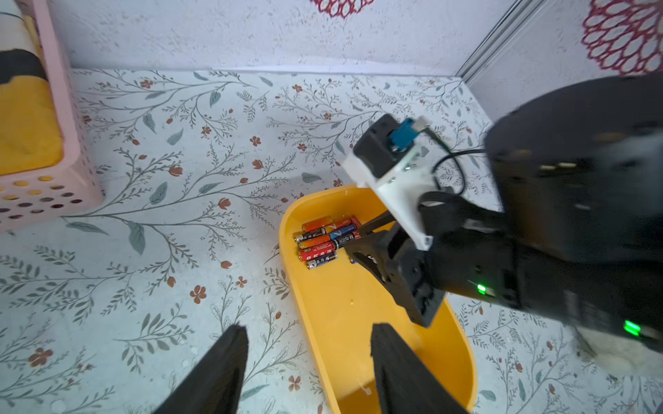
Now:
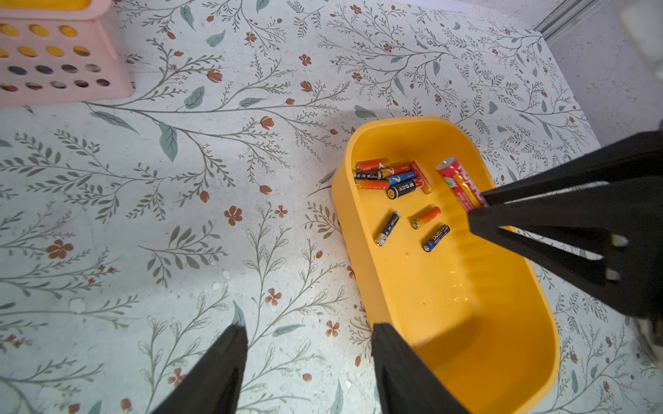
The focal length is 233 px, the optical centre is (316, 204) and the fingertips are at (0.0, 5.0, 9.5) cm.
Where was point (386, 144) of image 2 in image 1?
[326, 208]
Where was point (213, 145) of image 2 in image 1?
[177, 233]
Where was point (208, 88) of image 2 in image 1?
[170, 182]
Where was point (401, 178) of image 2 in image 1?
[342, 232]
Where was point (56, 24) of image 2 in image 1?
[35, 177]
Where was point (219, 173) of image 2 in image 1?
[184, 257]
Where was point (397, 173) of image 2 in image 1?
[339, 228]
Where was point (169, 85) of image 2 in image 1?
[136, 186]
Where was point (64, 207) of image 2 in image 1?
[44, 316]
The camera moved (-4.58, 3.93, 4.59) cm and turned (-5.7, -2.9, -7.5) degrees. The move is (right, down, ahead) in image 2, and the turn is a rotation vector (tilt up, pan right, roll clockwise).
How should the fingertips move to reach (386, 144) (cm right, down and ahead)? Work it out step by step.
In image 1: (326, 208)
Lens distortion: small
Corrected for the turn = (326, 208) rotated by (5.7, 2.9, 7.5) degrees = (339, 187)
Parallax in x = 339 - 386 = -47 px
Pixels from centre = 339 - 316 = 23 px
Depth = (focal length * move right - pixels from centre * move ahead) / parallax = (233 * (-4.58) - 23 * 4.59) / (-47) = (-1067.14 - 105.57) / (-47) = -1172.71 / (-47) = 25.0 cm
Right of the camera: about 7.6 cm
Down from the camera: about -6.1 cm
Offset = (right, down, depth) - fingertips = (7.6, -6.1, 25.0) - (0.0, 5.0, 9.5) = (7.6, -11.1, 15.5) cm
Between the fingers? no
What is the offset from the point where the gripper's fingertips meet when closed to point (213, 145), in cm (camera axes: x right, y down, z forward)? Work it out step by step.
In image 1: (177, 233)
Lens distortion: small, but non-square pixels can throw off triangulation
Depth by eye: about 23.2 cm
Right of the camera: about -10.2 cm
Down from the camera: about -5.5 cm
Offset = (right, down, depth) - fingertips = (-10.2, -5.5, 23.2) - (0.0, 5.0, 9.5) = (-10.2, -10.5, 13.7) cm
Between the fingers? no
